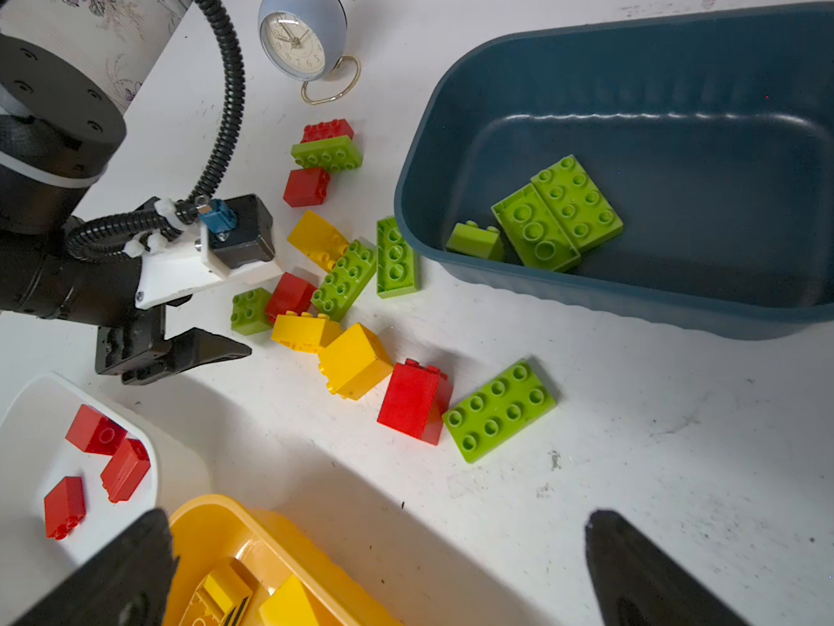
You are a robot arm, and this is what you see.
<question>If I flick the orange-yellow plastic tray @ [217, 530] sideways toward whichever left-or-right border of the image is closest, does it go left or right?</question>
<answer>left</answer>
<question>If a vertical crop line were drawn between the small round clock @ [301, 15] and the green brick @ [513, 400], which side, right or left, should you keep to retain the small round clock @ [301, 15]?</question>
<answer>left</answer>
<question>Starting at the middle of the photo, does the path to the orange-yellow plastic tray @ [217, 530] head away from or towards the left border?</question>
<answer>towards</answer>
